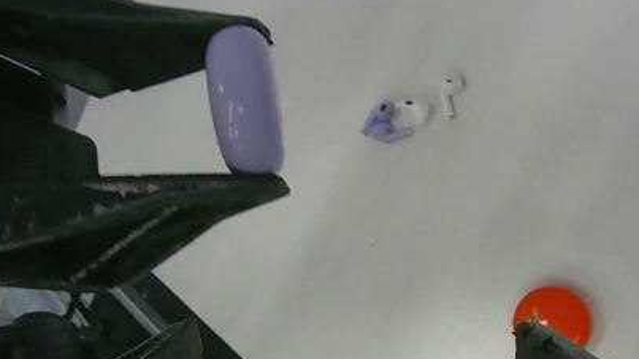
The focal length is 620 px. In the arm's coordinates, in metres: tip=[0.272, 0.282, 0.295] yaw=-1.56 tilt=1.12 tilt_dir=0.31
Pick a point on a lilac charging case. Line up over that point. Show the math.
Lilac charging case: at (240, 64)
Where the gripper would land: (594, 344)
Gap right in the picture ≈ -0.043 m
Gap up in the picture ≈ 0.081 m
Picture right, in the arm's axes = (cos(yaw), sin(yaw)) = (cos(-1.56), sin(-1.56)) = (0.011, -1.000)
Picture up, in the arm's axes = (-sin(yaw), cos(yaw)) = (1.000, 0.011)
Move = gap right × picture right + gap up × picture up = -0.043 × (0.011, -1.000) + 0.081 × (1.000, 0.011) = (0.081, 0.044) m
Target = tip + move = (0.272, 0.282) + (0.081, 0.044) = (0.353, 0.326) m
Distance to move = √(0.081² + 0.044²) = 0.092 m
Lined up before the move (within 0.02 m)? 0.092 ≥ 0.02, so no
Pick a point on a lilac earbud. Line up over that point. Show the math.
Lilac earbud: at (381, 127)
Where the gripper would land: (594, 344)
Gap right in the picture ≈ -0.145 m
Gap up in the picture ≈ 0.167 m
Picture right, in the arm's axes = (cos(yaw), sin(yaw)) = (cos(-1.56), sin(-1.56)) = (0.011, -1.000)
Picture up, in the arm's axes = (-sin(yaw), cos(yaw)) = (1.000, 0.011)
Move = gap right × picture right + gap up × picture up = -0.145 × (0.011, -1.000) + 0.167 × (1.000, 0.011) = (0.165, 0.147) m
Target = tip + move = (0.272, 0.282) + (0.165, 0.147) = (0.437, 0.429) m
Distance to move = √(0.165² + 0.147²) = 0.221 m
Lined up before the move (within 0.02 m)? 0.221 ≥ 0.02, so no
